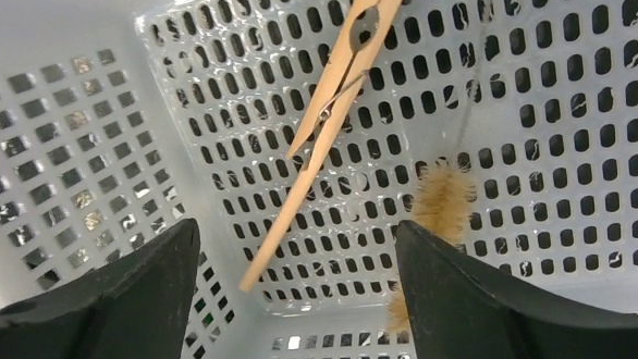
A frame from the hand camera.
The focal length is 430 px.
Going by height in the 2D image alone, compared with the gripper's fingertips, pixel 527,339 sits lower.
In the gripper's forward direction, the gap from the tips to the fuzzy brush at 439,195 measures 3.9 cm.
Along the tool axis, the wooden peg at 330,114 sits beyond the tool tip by 5.8 cm.
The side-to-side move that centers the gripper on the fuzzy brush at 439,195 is 6.6 cm to the right.
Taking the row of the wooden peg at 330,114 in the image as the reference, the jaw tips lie below it.
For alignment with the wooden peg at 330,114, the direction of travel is right.
